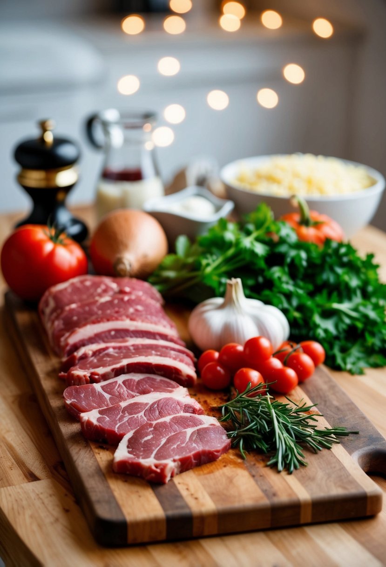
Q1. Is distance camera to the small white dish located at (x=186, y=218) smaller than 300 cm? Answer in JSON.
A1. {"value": true}

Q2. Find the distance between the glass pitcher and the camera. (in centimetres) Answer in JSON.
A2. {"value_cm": 120}

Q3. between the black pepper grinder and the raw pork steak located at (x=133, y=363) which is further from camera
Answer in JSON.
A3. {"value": "black pepper grinder"}

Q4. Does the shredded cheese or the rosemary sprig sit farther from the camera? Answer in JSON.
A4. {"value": "shredded cheese"}

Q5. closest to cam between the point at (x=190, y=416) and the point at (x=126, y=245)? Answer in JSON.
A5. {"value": "point at (x=190, y=416)"}

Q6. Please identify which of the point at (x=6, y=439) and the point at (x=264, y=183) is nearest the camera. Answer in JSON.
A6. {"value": "point at (x=6, y=439)"}

